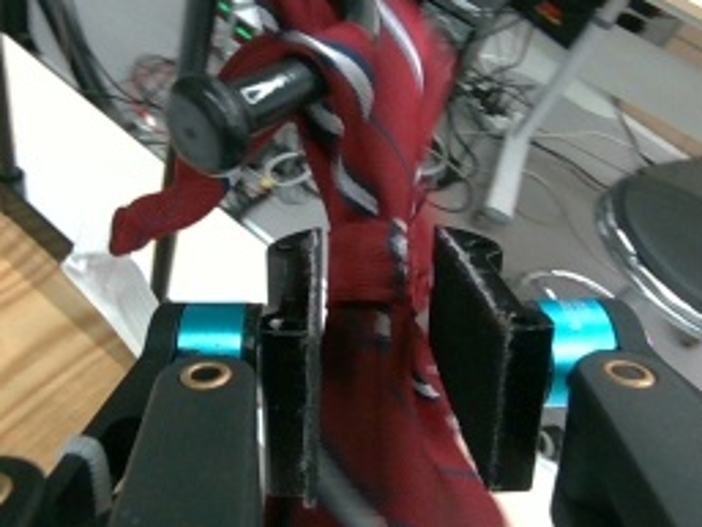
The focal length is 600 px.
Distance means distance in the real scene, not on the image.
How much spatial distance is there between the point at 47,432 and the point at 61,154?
0.565 feet

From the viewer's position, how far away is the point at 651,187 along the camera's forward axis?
1018mm

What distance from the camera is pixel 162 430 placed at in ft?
0.189

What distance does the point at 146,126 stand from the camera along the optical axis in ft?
4.377

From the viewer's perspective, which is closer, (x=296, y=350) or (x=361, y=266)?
(x=296, y=350)

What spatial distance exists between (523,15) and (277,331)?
2.799 meters

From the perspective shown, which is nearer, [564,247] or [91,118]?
[91,118]

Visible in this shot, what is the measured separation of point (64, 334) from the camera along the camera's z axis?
233 millimetres

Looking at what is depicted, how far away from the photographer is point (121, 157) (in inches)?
13.28

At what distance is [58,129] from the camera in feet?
1.084

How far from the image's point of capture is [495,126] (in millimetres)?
1828

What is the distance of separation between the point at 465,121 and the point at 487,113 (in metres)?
0.095

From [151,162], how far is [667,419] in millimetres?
332

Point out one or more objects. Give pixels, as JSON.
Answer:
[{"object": "tie", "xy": [372, 271]}]

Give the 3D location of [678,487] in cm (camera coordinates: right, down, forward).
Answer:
(2.8, 1.9, 5.3)

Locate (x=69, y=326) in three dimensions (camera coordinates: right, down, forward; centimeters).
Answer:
(-11.5, 2.6, 23.5)

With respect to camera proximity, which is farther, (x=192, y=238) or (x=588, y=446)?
(x=192, y=238)

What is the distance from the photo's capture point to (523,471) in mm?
82
